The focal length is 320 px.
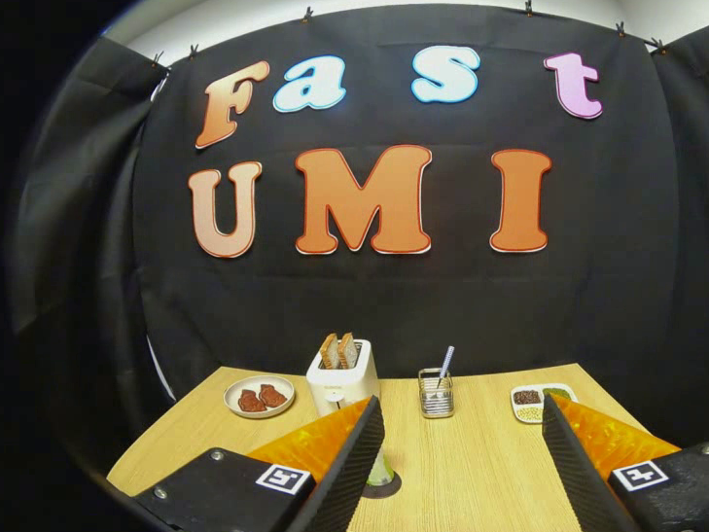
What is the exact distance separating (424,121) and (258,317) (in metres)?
0.789

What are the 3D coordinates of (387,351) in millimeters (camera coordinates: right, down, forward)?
(80, 266, 841)

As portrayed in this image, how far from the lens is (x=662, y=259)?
1.933 ft

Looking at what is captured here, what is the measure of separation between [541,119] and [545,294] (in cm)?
56.0

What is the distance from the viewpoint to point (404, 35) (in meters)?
0.731

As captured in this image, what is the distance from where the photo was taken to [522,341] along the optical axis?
750 mm

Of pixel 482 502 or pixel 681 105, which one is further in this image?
pixel 681 105

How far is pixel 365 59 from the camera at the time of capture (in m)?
0.769

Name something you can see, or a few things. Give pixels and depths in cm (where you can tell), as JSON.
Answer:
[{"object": "white divided dish", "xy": [533, 403], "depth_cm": 56.1}, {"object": "white toaster", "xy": [341, 380], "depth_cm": 56.7}, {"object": "wire holder", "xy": [436, 395]}, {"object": "wooden table", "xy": [465, 521]}, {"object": "dark round coaster", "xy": [387, 489], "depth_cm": 39.6}]

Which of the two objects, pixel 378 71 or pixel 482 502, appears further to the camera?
pixel 378 71

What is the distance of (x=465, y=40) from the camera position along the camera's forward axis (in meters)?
0.689

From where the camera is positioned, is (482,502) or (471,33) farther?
(471,33)

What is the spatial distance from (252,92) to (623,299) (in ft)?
4.495

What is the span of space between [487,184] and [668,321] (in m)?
0.750

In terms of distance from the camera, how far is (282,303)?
91.1cm

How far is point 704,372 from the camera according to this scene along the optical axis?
42.8 cm

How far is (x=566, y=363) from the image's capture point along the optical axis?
2.387 feet

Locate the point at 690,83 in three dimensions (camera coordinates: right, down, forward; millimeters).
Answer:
(960, -729, 396)
